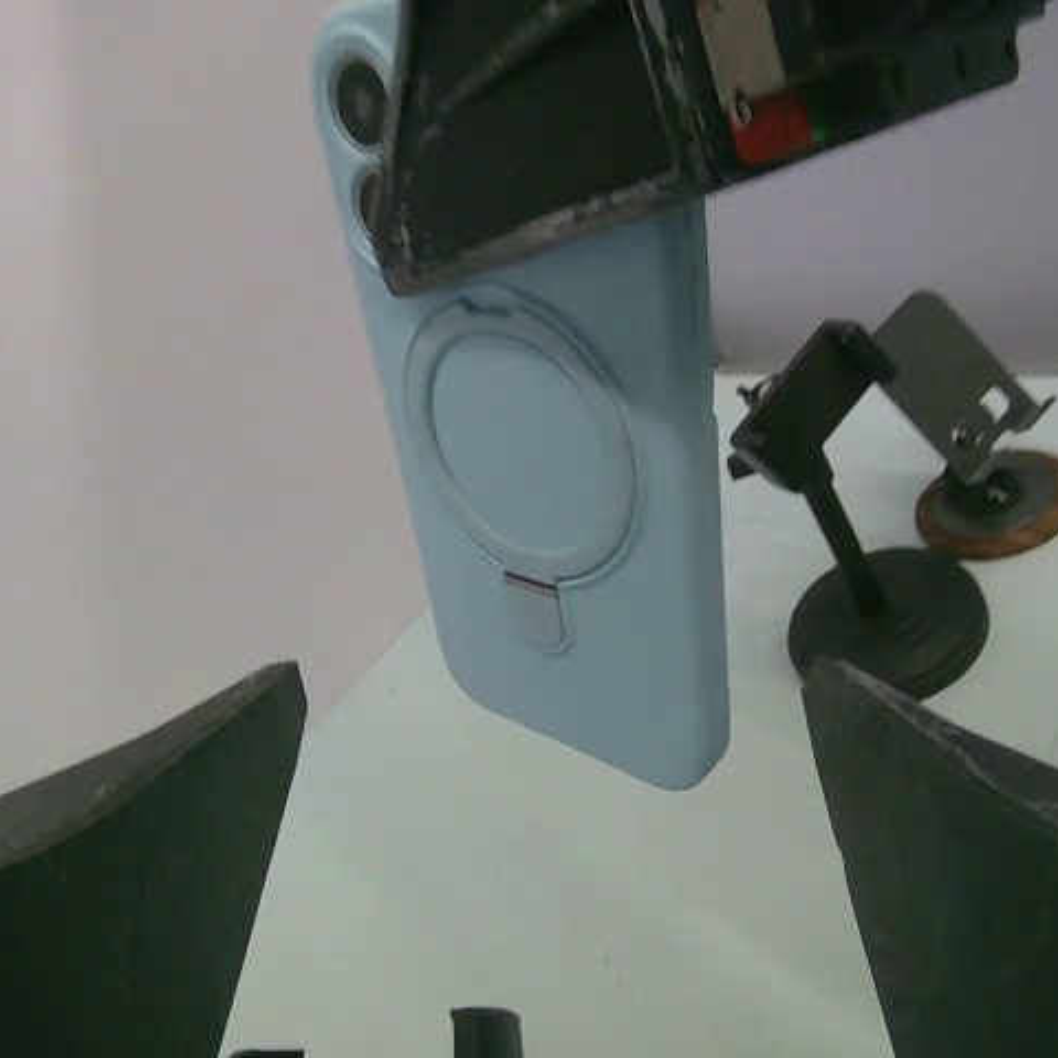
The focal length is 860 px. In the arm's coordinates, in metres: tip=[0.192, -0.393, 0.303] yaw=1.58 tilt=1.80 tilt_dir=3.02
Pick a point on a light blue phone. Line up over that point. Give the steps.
Light blue phone: pixel (547, 384)
Going straight down, the gripper lands: below the picture
Gap right in the picture ≈ 0.015 m
Gap up in the picture ≈ 0.028 m
Picture right, in the arm's axes = (cos(yaw), sin(yaw)) = (cos(1.58), sin(1.58)) = (-0.009, 1.000)
Picture up, in the arm's axes = (-sin(yaw), cos(yaw)) = (-1.000, -0.009)
Move = gap right × picture right + gap up × picture up = 0.015 × (-0.009, 1.000) + 0.028 × (-1.000, -0.009) = (-0.028, 0.015) m
Target = tip + move = (0.192, -0.393) + (-0.028, 0.015) = (0.164, -0.378) m
Distance to move = √((-0.028)² + 0.015²) = 0.032 m
Lined up already (within 0.02 m)? 0.032 ≥ 0.02, so no
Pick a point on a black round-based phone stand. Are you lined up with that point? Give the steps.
Black round-based phone stand: pixel (920, 644)
Going straight down, the gripper lands: below the picture
Gap right in the picture ≈ 0.058 m
Gap up in the picture ≈ 0.233 m
Picture right, in the arm's axes = (cos(yaw), sin(yaw)) = (cos(1.58), sin(1.58)) = (-0.009, 1.000)
Picture up, in the arm's axes = (-sin(yaw), cos(yaw)) = (-1.000, -0.009)
Move = gap right × picture right + gap up × picture up = 0.058 × (-0.009, 1.000) + 0.233 × (-1.000, -0.009) = (-0.234, 0.056) m
Target = tip + move = (0.192, -0.393) + (-0.234, 0.056) = (-0.042, -0.337) m
Distance to move = √((-0.234)² + 0.056²) = 0.241 m
Lined up (within 0.02 m)? 0.241 ≥ 0.02, so no
